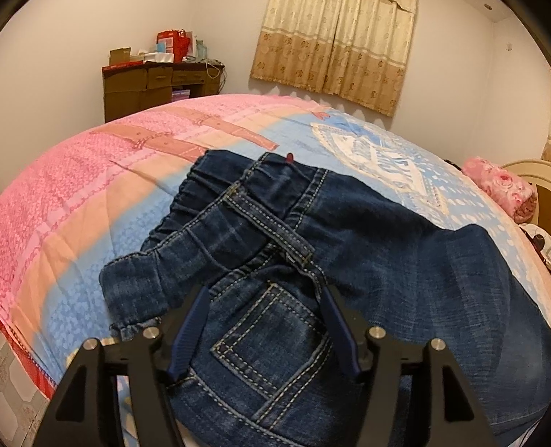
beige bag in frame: no
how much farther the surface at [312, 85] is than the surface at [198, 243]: 168.8 cm
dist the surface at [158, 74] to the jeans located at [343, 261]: 178.6 cm
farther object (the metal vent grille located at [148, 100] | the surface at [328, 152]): not visible
